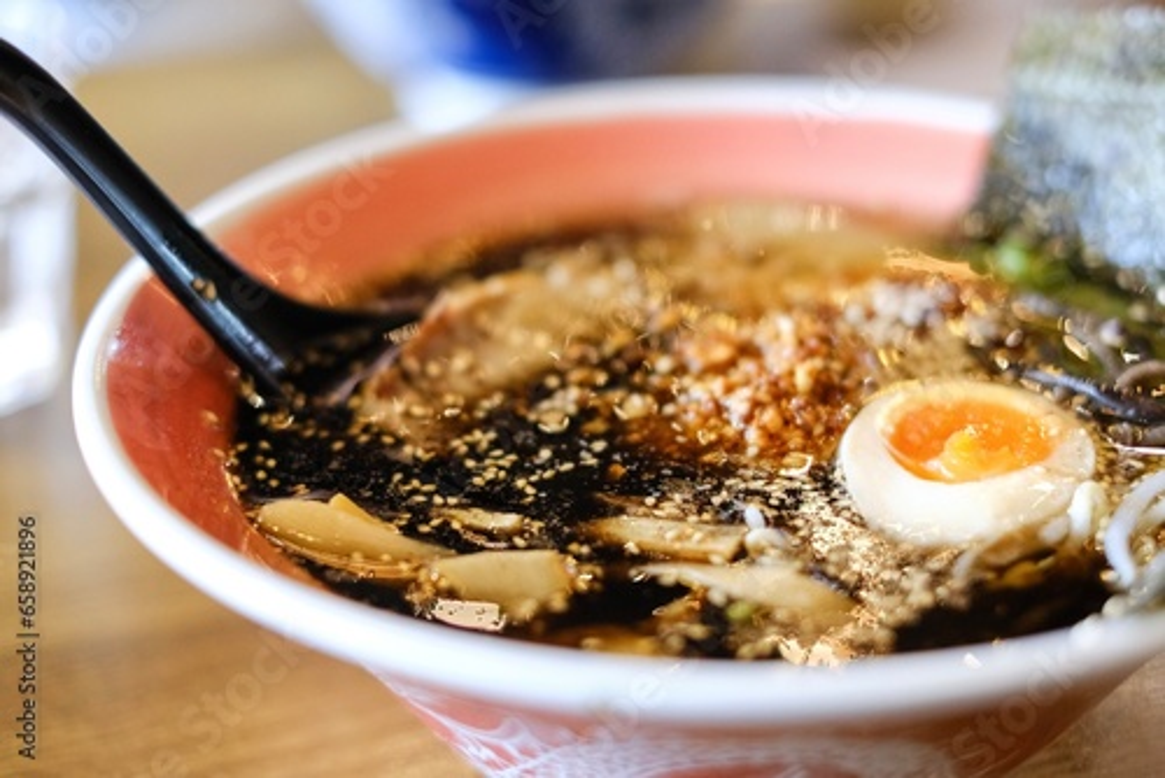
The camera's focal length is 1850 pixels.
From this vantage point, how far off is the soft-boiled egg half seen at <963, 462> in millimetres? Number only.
342

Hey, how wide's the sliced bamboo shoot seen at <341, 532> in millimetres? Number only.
11

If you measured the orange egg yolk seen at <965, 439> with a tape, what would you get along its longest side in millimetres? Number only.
33

